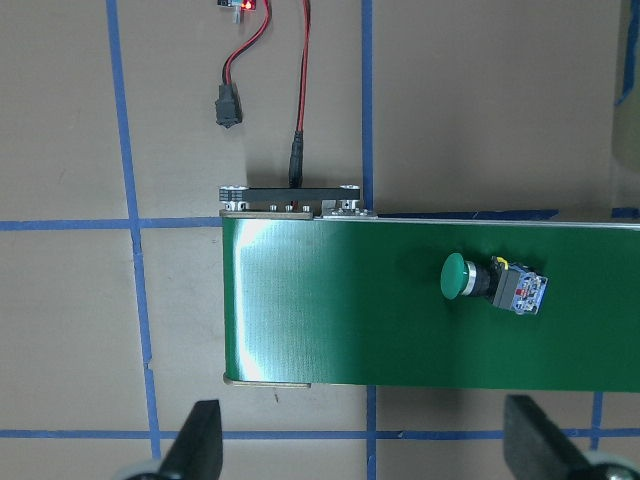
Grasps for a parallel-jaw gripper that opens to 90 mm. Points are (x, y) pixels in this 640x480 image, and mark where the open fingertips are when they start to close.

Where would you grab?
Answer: [[207, 108], [249, 103]]

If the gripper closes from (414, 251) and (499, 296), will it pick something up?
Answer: No

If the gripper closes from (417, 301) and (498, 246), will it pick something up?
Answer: No

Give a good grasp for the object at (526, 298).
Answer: [[483, 311], [495, 243]]

